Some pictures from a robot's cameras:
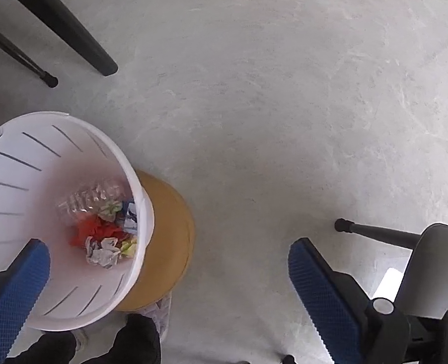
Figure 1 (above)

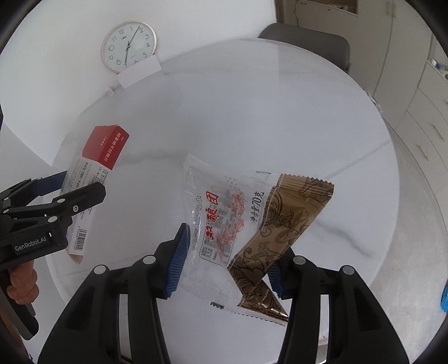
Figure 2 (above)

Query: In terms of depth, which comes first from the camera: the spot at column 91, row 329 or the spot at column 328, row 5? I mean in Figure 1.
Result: spot at column 91, row 329
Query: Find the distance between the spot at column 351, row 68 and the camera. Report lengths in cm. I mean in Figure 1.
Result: 85.1
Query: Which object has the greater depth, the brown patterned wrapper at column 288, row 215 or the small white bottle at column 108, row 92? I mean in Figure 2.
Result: small white bottle
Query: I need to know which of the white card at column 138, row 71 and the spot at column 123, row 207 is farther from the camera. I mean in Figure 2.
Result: white card at column 138, row 71
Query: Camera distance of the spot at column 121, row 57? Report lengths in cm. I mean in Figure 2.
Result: 48.6
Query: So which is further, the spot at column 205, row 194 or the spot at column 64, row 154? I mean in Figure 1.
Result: spot at column 205, row 194
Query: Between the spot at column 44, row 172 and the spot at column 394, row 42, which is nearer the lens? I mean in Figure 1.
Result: spot at column 44, row 172
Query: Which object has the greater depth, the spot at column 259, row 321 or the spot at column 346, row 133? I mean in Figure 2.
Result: spot at column 346, row 133
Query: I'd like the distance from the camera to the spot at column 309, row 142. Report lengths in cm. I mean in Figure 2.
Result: 28.9
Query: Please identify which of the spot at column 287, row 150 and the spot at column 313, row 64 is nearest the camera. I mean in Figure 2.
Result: spot at column 287, row 150
